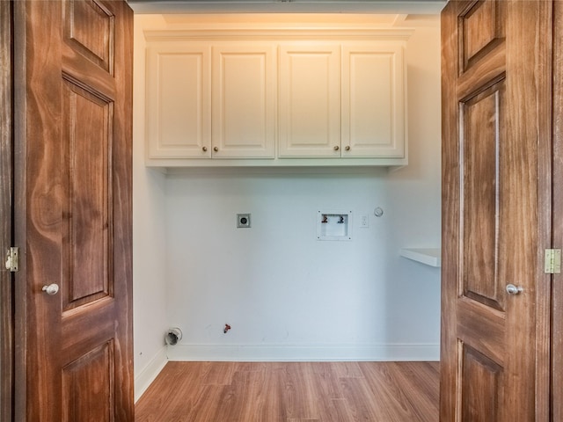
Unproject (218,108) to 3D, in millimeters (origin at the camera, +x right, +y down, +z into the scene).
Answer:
(-435, -709, 1894)

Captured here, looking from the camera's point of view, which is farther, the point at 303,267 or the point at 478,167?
the point at 303,267

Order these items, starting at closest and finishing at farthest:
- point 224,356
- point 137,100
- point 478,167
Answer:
point 478,167, point 137,100, point 224,356

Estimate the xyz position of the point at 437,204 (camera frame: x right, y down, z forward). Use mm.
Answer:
(1289, -54, 2260)

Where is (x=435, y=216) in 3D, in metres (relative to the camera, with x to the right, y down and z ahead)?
(1.26, 0.05, 2.25)

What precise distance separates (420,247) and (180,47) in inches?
92.9

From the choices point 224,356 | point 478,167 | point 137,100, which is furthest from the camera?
point 224,356

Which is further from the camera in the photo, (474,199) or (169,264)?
(169,264)

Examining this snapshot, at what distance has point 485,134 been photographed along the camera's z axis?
963 millimetres

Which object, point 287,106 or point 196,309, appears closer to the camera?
point 287,106

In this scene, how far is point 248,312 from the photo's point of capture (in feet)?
7.36

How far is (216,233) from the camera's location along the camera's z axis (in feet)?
7.40

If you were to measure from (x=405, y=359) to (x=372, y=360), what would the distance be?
267 mm

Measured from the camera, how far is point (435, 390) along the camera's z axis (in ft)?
6.07

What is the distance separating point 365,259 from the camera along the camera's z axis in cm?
225

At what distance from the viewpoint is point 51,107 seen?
33.0 inches

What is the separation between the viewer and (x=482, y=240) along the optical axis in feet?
3.19

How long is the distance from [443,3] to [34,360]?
1.98 metres

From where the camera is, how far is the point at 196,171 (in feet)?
7.32

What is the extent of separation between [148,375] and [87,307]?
1.25 metres

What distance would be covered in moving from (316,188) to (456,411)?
1.57 metres

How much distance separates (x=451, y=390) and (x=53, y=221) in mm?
1593

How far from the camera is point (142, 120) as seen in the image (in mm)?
1894
